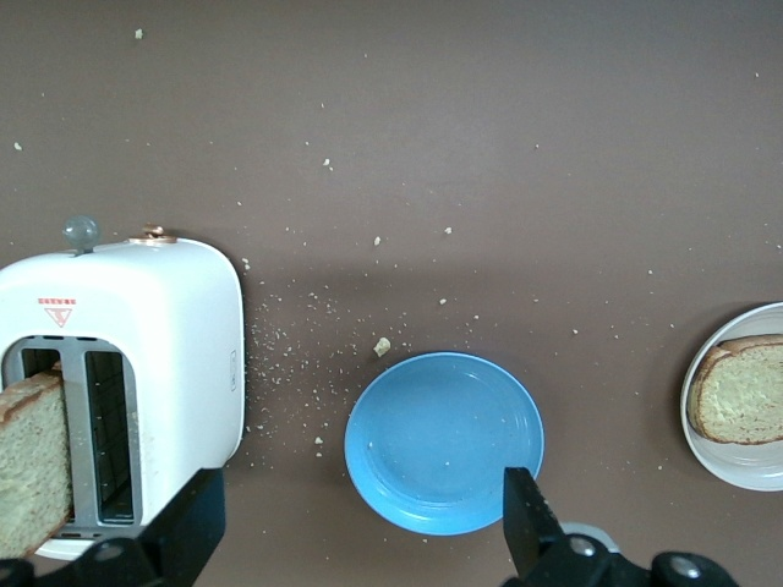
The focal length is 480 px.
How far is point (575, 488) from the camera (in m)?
0.508
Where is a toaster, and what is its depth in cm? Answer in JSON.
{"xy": [137, 317], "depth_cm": 30.5}
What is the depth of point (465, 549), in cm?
52.1
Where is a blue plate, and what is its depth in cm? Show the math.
Location: (436, 431)
Opposite edges: (380, 514), (503, 371)
Apparent span = √((503 - 380)² + (514 - 371)²) = 189 px
Actual span ≈ 19.6 cm
Depth = focal length × actual span / apparent span = 480 × 19.6 / 189 = 49.8 cm
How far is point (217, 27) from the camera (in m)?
0.419
